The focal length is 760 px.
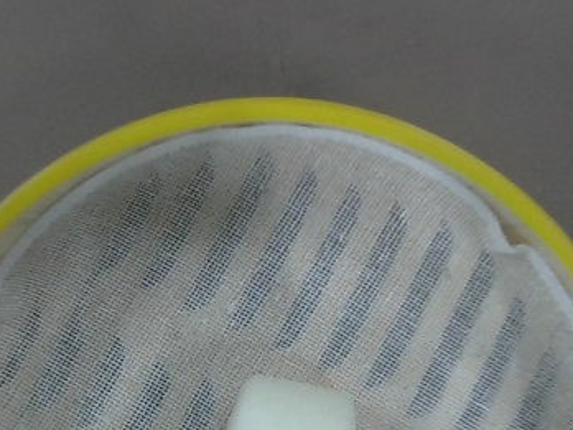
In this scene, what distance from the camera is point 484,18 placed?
269mm

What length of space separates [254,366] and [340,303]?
0.034 metres

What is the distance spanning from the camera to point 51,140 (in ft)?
0.908

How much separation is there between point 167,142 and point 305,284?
6.3 centimetres

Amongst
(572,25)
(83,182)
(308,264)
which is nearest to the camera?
(83,182)

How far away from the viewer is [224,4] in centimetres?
27.4

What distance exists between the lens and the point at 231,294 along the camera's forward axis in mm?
247

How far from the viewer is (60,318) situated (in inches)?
9.76

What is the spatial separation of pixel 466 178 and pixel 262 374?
0.297 ft

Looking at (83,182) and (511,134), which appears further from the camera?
(511,134)

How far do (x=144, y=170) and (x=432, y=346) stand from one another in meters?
0.106

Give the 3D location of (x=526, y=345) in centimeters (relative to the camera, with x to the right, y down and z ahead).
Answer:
(7.5, 4.1, 23.9)

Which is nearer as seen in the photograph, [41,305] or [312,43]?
[41,305]

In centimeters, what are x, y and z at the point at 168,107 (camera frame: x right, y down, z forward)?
(-4.2, -3.9, 27.5)

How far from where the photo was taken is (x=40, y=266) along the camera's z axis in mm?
245

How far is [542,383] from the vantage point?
9.38 inches

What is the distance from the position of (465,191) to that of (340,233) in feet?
0.140

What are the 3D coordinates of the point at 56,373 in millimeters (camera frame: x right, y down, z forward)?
(-72, 50, 248)

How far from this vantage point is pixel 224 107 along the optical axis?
21.5 cm

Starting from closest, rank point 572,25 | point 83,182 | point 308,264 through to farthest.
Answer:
point 83,182, point 308,264, point 572,25

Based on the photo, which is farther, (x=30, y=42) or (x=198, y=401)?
(x=30, y=42)

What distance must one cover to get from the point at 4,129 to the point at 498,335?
0.608ft

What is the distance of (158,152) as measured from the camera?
0.764 ft
